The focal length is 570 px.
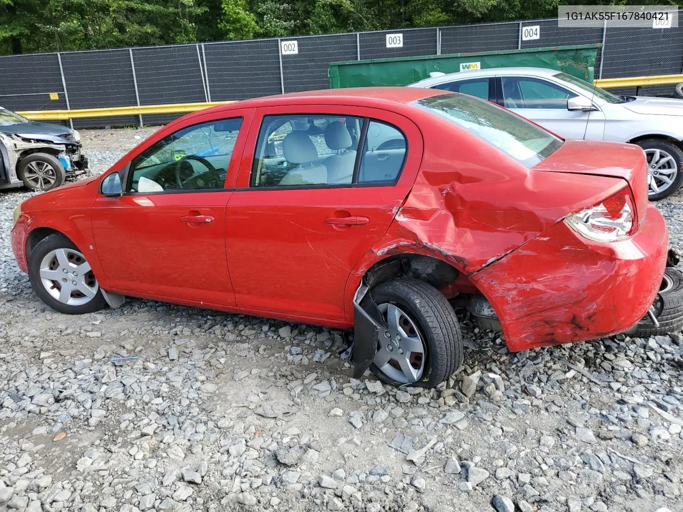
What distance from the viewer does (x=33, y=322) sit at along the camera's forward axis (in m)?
4.71

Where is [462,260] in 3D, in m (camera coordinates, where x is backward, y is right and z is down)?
(-2.96, 0.63, 0.02)

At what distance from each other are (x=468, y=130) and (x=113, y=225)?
2.65 meters

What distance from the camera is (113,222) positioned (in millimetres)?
4215

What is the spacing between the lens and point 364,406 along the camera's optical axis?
3289 millimetres

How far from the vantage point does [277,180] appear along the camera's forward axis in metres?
3.59

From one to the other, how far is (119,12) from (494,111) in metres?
24.4

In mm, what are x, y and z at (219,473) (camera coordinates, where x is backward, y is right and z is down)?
(-2830, -605, 1082)

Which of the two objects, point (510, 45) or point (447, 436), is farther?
point (510, 45)

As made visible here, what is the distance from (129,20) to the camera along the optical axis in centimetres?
2416

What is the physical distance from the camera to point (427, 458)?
283 centimetres

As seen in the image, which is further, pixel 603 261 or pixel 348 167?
pixel 348 167

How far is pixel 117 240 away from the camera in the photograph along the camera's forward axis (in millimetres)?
4254

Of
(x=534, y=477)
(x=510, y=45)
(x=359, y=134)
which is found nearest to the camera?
(x=534, y=477)

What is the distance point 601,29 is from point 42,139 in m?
15.1

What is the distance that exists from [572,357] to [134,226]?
311 centimetres

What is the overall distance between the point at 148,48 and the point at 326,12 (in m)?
8.13

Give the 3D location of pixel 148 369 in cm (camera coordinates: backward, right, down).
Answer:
(-385, -131, 77)

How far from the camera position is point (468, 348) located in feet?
12.3

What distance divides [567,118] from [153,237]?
563 cm

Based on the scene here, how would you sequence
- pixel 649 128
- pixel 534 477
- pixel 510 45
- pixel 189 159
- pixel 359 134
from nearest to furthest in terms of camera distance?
pixel 534 477 < pixel 359 134 < pixel 189 159 < pixel 649 128 < pixel 510 45

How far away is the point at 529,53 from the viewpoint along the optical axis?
1167cm

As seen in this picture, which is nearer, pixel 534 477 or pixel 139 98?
pixel 534 477
